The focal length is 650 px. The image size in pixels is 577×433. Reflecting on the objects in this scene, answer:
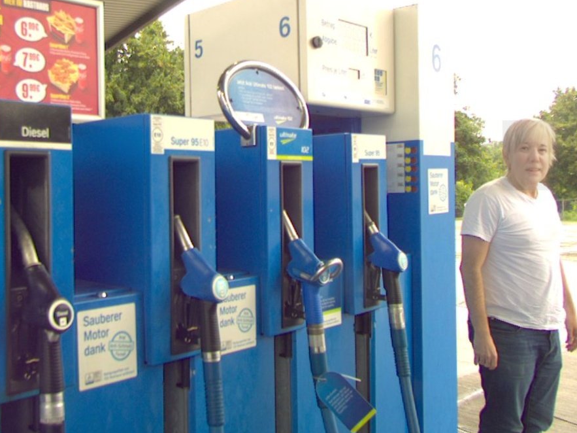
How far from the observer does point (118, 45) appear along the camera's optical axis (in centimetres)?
153

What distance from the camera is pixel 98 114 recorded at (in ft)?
5.30

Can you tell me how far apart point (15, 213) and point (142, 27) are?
623mm

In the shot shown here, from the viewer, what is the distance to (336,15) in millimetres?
2126

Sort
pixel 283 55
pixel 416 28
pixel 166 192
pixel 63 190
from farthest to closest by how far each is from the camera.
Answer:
1. pixel 63 190
2. pixel 416 28
3. pixel 283 55
4. pixel 166 192

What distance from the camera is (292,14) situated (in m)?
1.92

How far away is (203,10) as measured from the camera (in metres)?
2.13

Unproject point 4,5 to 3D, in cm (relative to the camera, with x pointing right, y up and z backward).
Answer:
(-59, 43, -126)

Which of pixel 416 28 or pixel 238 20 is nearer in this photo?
pixel 238 20

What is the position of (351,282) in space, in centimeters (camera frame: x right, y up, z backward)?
(102, -107, -1151)

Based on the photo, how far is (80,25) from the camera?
1455 mm

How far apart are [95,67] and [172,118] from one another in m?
0.23

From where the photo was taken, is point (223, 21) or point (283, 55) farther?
point (223, 21)

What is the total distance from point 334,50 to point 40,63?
786 millimetres

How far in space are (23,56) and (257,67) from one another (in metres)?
0.70

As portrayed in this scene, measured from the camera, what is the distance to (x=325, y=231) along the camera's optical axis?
26.7 meters

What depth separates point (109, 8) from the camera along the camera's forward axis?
151 centimetres

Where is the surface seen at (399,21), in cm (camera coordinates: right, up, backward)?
(35, 61, -221)

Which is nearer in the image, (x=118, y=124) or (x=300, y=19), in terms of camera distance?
(x=118, y=124)

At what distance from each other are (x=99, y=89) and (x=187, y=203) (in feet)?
1.43

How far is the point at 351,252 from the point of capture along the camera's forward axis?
56.4 ft

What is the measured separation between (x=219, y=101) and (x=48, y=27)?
522 millimetres

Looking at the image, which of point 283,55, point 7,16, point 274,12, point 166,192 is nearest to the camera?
point 7,16
